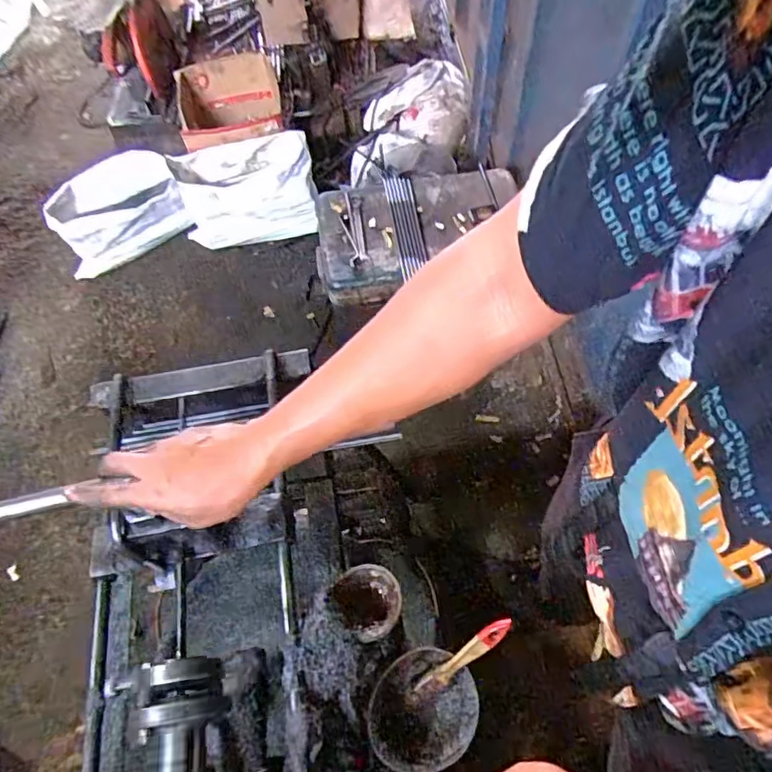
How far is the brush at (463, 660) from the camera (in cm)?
62.3
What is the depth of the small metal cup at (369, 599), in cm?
65.0
